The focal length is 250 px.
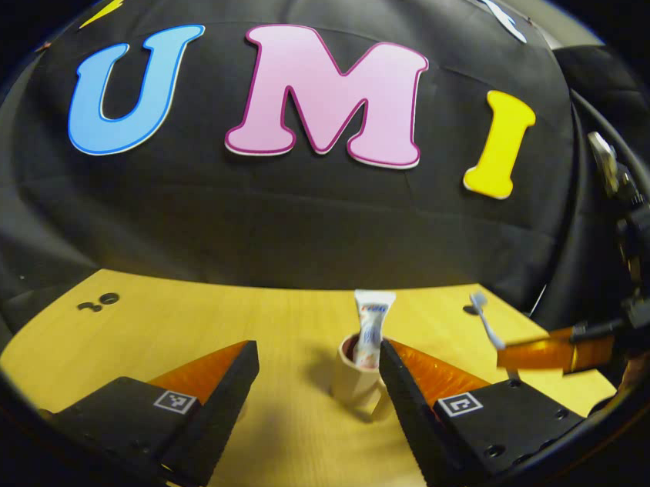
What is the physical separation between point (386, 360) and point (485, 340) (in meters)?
0.461

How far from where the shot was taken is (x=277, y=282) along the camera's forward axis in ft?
1.834

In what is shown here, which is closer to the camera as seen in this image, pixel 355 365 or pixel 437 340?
pixel 355 365

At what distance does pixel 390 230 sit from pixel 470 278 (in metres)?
0.322

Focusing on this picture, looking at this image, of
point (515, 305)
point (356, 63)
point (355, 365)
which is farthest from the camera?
point (515, 305)

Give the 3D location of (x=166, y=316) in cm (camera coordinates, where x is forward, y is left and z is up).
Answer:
(39.6, 31.3, -16.7)

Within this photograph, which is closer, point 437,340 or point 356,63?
point 356,63

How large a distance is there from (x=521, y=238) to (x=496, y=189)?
0.695 ft

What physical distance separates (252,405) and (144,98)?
1.994 ft

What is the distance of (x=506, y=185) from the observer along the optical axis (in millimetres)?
478

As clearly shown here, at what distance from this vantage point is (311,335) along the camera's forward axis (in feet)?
1.393

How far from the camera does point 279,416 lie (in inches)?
9.22

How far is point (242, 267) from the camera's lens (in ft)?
1.741

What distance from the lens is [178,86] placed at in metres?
0.303

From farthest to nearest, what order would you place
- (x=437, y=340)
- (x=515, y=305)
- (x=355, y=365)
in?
1. (x=515, y=305)
2. (x=437, y=340)
3. (x=355, y=365)

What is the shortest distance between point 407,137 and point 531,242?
0.535 meters

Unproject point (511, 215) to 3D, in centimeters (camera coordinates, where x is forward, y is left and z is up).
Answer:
(51.5, -49.8, 8.2)

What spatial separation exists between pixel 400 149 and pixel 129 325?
0.654 meters

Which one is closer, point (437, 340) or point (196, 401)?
point (196, 401)

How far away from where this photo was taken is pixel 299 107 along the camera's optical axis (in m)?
0.370

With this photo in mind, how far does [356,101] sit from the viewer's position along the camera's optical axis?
374 millimetres

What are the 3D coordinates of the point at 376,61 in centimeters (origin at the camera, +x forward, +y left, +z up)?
(33.2, -9.7, 38.5)

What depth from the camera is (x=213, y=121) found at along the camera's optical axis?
1.172 ft
